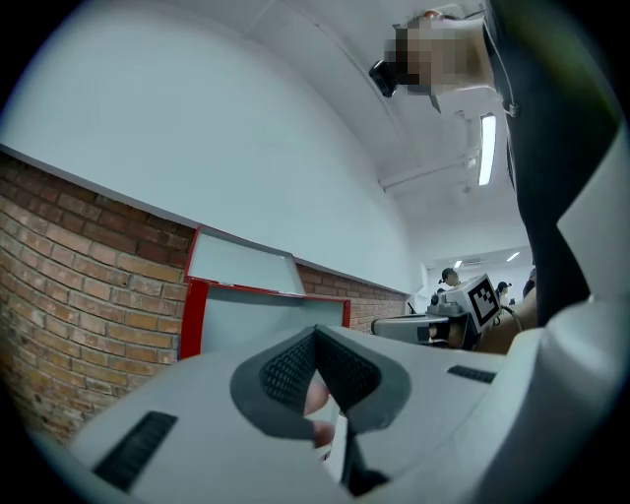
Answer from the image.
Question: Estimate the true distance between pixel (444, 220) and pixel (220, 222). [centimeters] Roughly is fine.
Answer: It's about 385 centimeters.

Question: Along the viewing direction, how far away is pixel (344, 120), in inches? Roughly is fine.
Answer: 52 inches, roughly.

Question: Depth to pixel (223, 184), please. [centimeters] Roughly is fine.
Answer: Maybe 45 centimeters.

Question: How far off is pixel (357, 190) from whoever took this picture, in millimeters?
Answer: Somewhere near 1234 millimeters.

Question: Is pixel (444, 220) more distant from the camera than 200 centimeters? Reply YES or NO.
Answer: YES

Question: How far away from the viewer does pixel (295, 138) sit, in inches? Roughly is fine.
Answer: Looks like 29 inches.

